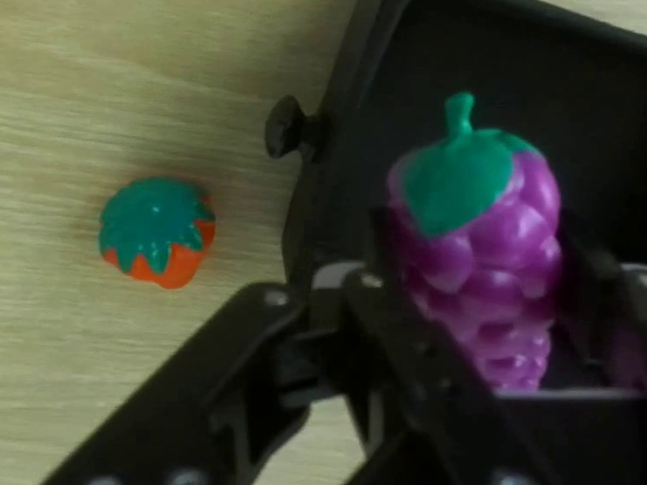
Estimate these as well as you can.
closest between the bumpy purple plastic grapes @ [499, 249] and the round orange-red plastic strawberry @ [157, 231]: the bumpy purple plastic grapes
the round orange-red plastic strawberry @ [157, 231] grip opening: 4 cm
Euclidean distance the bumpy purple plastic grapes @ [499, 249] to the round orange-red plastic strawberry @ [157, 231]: 15 cm
